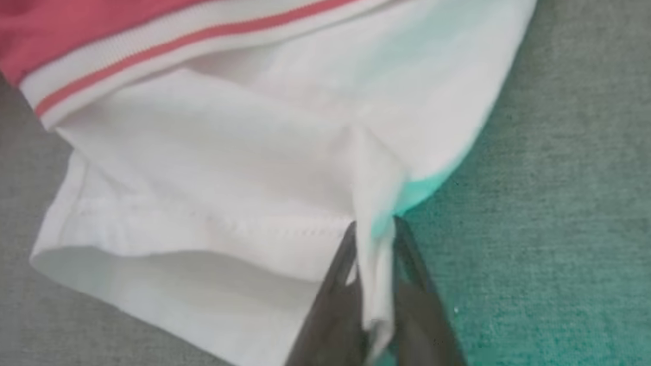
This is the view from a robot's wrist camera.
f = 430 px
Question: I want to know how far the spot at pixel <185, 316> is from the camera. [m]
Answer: ~0.121 m

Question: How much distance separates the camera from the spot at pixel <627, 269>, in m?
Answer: ~0.085 m

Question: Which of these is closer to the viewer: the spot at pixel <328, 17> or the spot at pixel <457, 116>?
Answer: The spot at pixel <457, 116>

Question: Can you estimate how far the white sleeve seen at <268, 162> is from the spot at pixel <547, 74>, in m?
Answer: ~0.075 m

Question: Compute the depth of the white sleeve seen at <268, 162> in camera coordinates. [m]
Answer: ~0.115 m

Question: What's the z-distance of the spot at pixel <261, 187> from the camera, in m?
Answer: ~0.117 m

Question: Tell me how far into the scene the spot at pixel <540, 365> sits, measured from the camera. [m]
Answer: ~0.087 m

